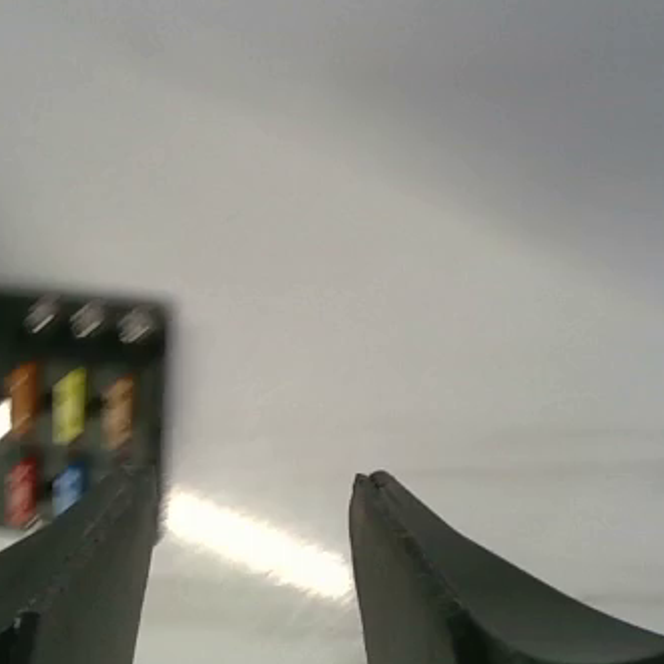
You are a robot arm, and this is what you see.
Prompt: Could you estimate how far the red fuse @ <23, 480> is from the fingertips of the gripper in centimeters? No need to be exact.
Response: 12 cm

